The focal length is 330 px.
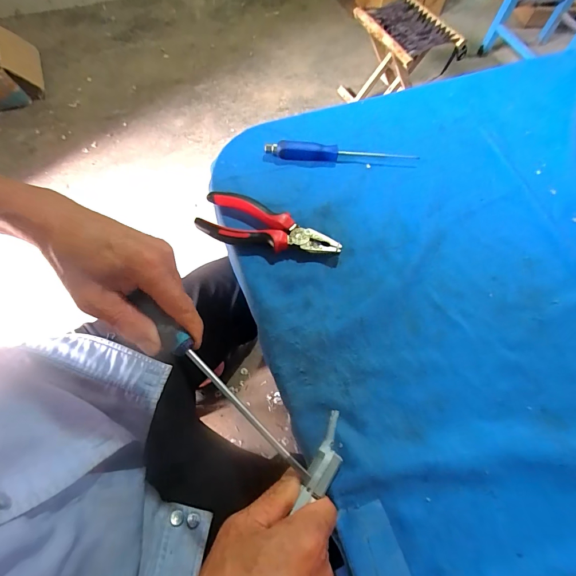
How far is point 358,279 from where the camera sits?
13.62 inches

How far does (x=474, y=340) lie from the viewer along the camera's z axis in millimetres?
326

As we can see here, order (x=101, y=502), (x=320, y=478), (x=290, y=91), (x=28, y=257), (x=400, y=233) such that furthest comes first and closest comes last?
(x=290, y=91) > (x=28, y=257) > (x=400, y=233) > (x=101, y=502) > (x=320, y=478)

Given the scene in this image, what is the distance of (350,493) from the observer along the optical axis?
0.265 metres

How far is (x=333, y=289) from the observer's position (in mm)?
341

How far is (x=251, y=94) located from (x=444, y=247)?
1.332 metres

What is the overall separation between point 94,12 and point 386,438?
7.513 feet

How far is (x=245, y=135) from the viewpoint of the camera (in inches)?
16.58

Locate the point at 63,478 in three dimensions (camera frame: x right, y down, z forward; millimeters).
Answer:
(-189, 161, 275)

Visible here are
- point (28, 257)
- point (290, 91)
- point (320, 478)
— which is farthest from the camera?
point (290, 91)

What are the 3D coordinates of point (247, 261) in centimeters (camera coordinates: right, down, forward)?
(-4.4, -2.9, 35.5)

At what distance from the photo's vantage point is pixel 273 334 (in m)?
0.320

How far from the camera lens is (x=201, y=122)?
1340 mm

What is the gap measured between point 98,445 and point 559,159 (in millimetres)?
633

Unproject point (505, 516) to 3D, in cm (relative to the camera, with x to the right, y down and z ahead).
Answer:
(17.5, 18.3, 26.1)

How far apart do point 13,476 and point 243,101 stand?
1.449 meters

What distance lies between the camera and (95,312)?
0.253 metres

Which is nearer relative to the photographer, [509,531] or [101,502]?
[509,531]

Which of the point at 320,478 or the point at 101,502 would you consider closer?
the point at 320,478

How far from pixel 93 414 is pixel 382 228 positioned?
37.3 centimetres

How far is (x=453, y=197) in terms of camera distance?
39.6cm

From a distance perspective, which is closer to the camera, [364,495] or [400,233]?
[364,495]

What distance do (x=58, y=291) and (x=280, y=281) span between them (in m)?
1.259
